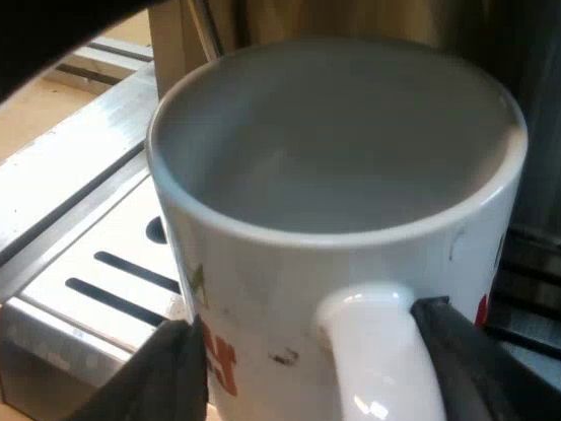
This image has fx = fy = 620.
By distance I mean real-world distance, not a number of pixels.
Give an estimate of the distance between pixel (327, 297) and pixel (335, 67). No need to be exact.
Roughly 0.08m.

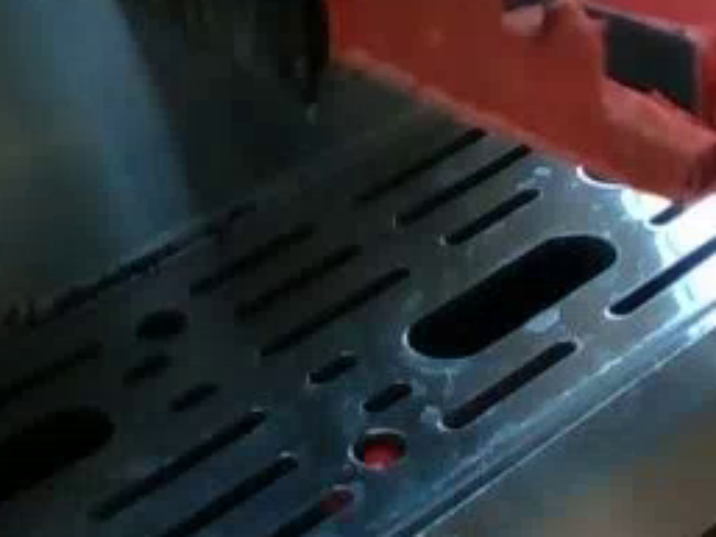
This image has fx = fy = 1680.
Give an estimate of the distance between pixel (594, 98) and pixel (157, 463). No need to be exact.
Roughly 0.19m.

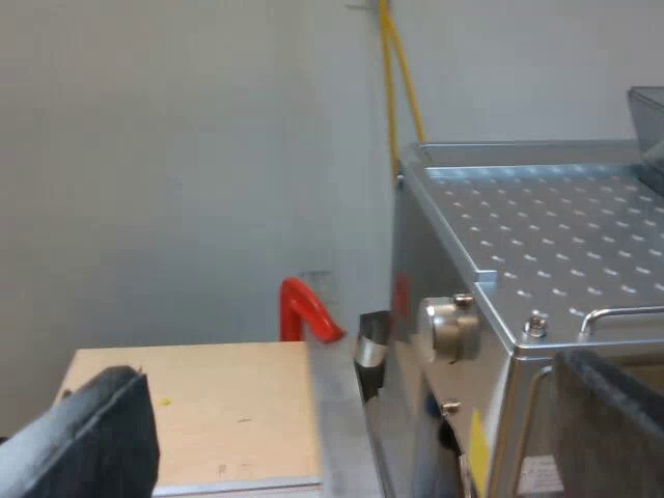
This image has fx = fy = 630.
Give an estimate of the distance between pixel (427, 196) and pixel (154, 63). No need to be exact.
Roughly 0.44m.

